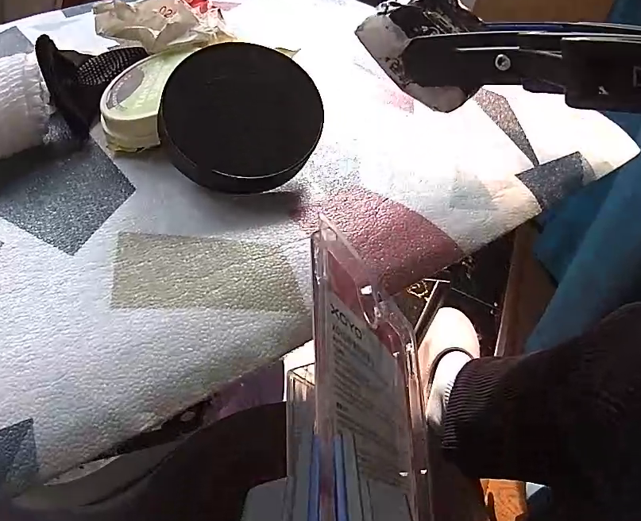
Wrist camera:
depth to point x=138, y=18	31 centimeters
camera-nearest of point x=179, y=359 and point x=581, y=165	point x=179, y=359
viewer distance to point x=235, y=218	25 centimeters
